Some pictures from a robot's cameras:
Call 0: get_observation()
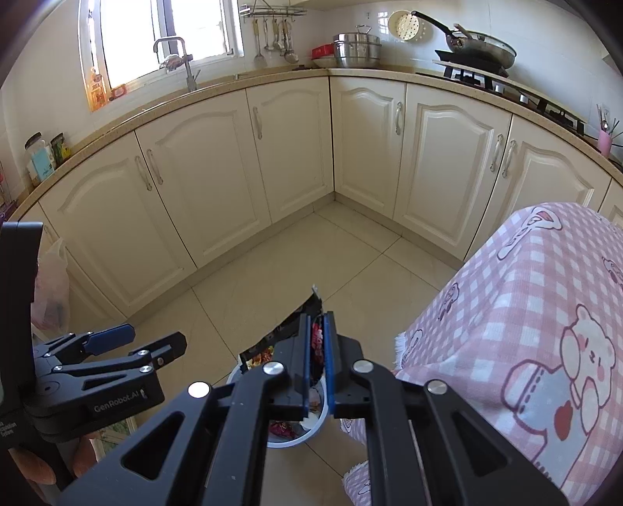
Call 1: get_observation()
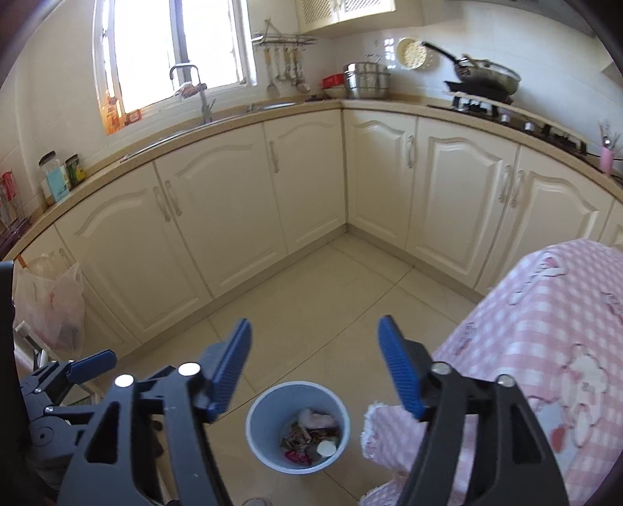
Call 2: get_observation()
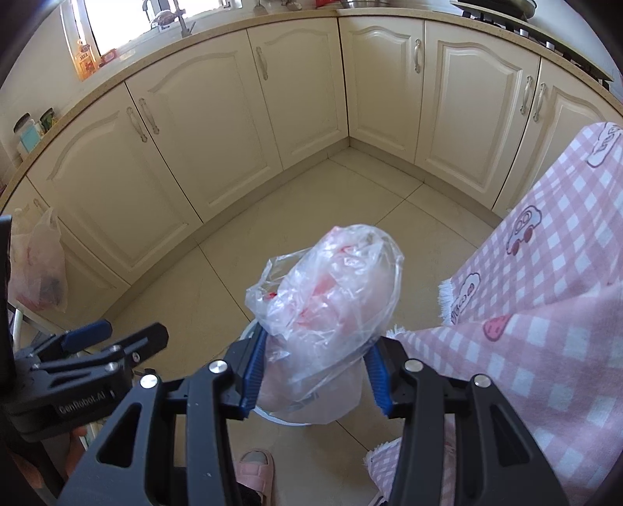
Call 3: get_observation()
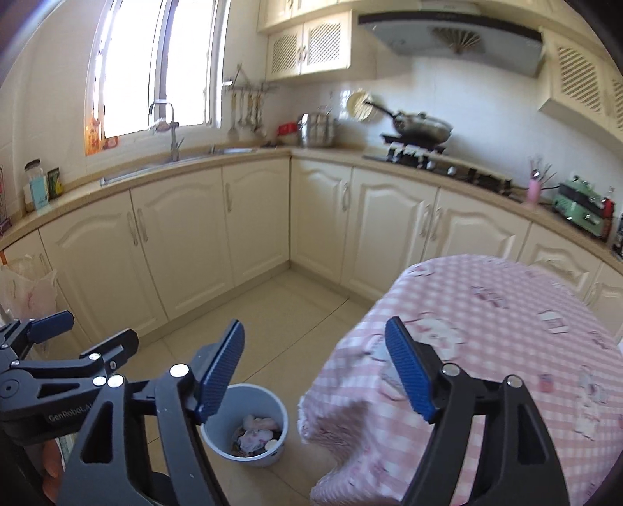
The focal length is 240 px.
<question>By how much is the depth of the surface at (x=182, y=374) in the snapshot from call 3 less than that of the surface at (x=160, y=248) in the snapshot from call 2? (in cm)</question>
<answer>76.2 centimeters</answer>
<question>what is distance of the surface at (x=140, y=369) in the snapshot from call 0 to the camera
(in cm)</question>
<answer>Roughly 8.9 centimeters</answer>
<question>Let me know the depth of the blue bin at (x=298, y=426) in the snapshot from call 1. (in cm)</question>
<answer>Roughly 63.3 centimeters</answer>
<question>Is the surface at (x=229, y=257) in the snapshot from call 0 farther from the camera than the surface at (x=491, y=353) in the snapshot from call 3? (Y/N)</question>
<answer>Y</answer>
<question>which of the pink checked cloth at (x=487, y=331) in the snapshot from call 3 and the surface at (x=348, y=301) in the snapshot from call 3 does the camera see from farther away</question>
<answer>The surface at (x=348, y=301) in the snapshot from call 3</answer>
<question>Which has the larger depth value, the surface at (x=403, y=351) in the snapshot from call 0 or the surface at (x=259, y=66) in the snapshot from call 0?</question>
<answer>The surface at (x=259, y=66) in the snapshot from call 0</answer>
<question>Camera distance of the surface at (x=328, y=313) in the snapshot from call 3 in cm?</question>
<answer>Roughly 129.1 centimeters</answer>
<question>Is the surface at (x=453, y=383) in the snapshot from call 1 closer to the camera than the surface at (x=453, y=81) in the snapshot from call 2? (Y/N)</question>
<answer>Y</answer>
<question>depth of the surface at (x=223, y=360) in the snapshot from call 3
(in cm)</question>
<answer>Roughly 8.9 centimeters</answer>
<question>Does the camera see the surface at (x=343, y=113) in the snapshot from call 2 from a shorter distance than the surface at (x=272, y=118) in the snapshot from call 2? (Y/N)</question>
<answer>N</answer>
